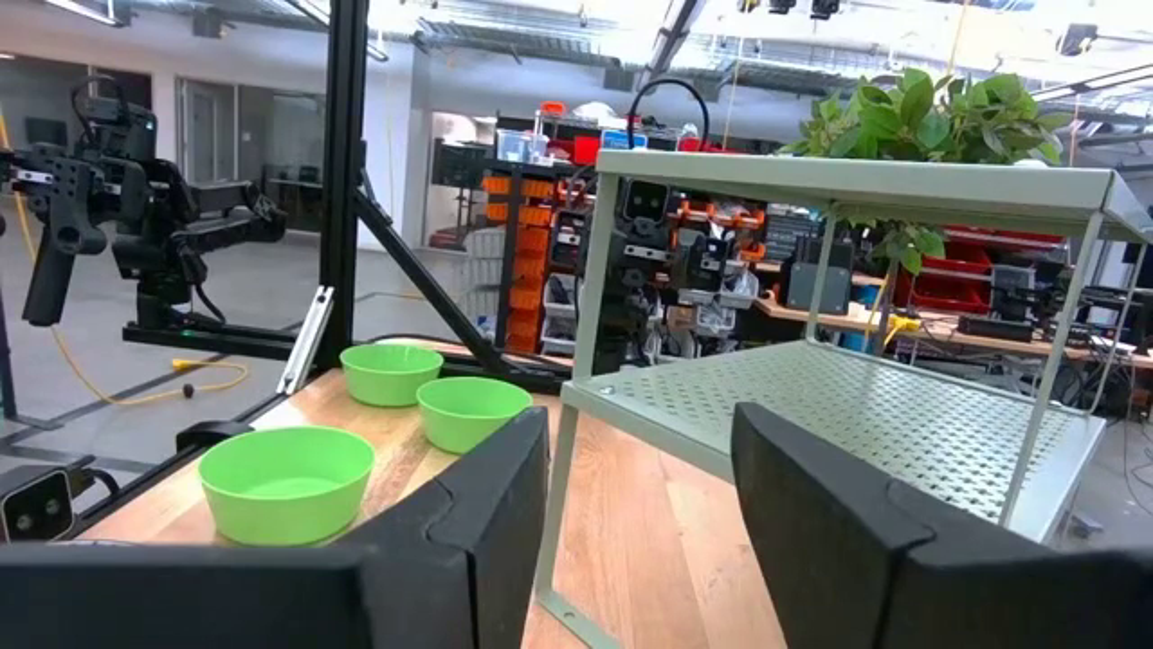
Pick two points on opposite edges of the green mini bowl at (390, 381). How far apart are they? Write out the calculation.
Actual span ≈ 10.4 cm
Edges: (346, 375), (436, 375)
Span in the image = 436 − 346 = 90 px
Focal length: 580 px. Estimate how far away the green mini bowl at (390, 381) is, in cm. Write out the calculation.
Distance from the camera = focal length × actual span / span in the image = 580 × 10.4 / 90 = 67.0 cm
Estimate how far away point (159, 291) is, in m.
0.791
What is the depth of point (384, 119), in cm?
499.6
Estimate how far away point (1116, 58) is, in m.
4.577
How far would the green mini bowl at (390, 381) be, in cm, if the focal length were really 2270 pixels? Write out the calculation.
Distance from the camera = focal length × actual span / span in the image = 2270 × 10.4 / 90 = 262.3 cm
